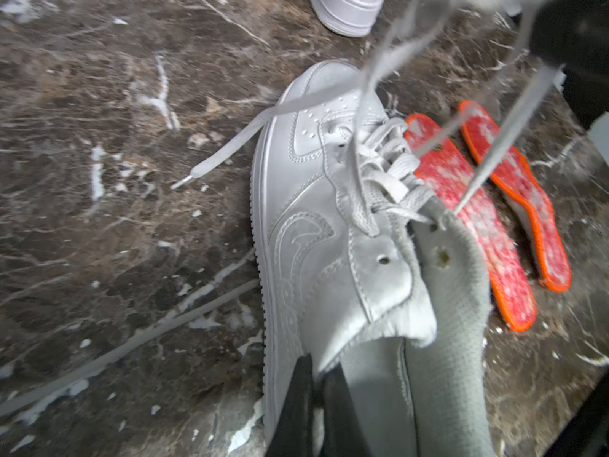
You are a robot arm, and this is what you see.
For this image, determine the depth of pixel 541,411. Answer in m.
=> approximately 0.229 m
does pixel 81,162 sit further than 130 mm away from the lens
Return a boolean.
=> true
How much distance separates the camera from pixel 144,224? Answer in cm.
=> approximately 18.0 cm
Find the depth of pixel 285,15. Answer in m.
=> approximately 0.283 m
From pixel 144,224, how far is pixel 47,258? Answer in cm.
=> approximately 5.3 cm
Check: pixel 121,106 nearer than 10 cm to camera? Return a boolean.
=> false
